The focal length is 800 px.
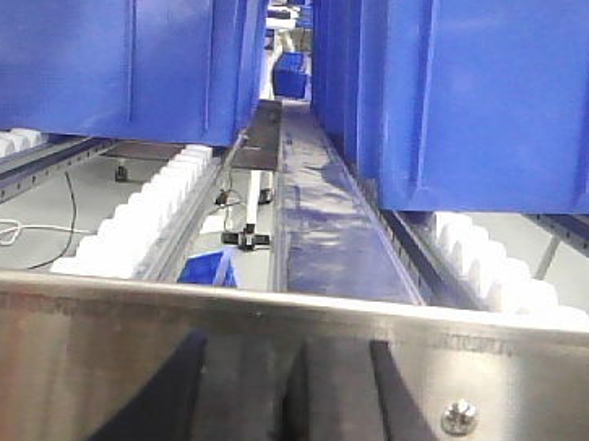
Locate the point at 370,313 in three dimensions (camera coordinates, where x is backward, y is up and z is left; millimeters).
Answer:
(-206, -24, -19)

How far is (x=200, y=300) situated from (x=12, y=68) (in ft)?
1.77

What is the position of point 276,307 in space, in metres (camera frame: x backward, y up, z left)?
(-0.203, -0.022, 0.005)

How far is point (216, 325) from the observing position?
0.20 m

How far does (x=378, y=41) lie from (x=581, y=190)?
0.15m

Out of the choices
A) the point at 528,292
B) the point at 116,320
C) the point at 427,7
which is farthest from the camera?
the point at 427,7

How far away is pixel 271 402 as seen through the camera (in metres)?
0.09

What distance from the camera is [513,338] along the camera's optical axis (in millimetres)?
204

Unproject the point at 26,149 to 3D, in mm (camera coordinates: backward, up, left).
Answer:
(-664, 59, 223)

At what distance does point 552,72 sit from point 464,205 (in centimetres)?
8.9

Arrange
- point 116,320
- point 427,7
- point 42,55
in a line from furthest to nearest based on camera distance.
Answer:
1. point 42,55
2. point 427,7
3. point 116,320

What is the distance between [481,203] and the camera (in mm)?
484

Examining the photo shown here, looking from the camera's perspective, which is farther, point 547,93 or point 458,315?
point 547,93

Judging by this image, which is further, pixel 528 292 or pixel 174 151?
pixel 174 151

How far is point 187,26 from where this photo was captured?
67.0cm

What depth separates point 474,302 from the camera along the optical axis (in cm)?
35.7

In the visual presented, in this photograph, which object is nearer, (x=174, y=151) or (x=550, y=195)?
(x=550, y=195)

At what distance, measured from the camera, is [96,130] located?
693 millimetres

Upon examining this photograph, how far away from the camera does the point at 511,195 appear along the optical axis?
0.48 m

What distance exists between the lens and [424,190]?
1.576ft

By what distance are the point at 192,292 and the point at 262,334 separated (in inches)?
0.91

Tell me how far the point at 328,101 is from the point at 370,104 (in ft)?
0.92
